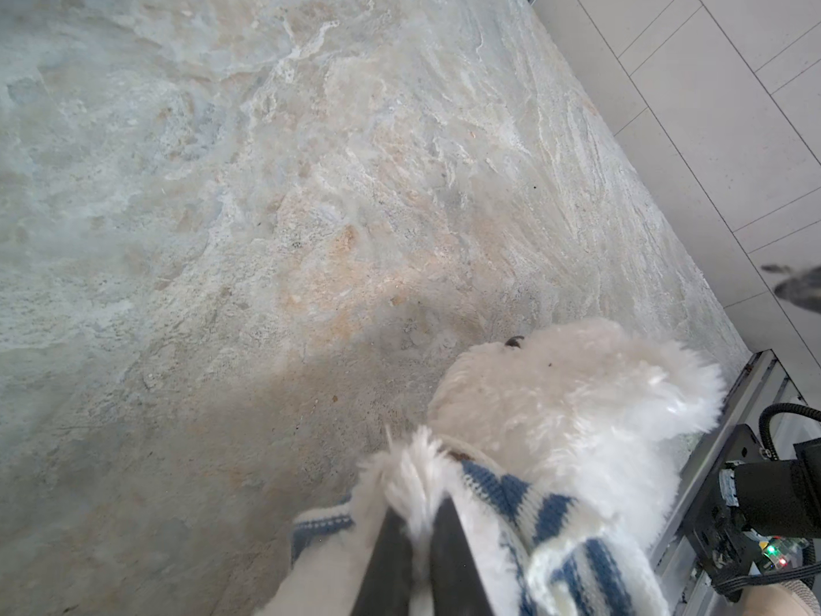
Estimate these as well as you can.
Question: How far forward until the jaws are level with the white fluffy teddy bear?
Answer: 5 cm

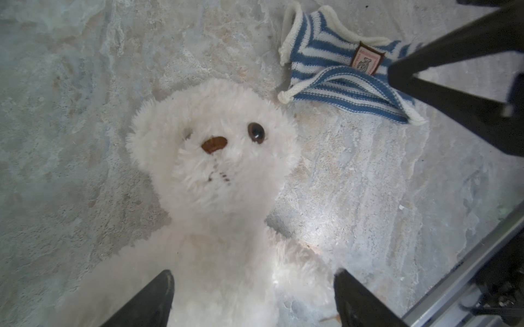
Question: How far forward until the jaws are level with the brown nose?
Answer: 5 cm

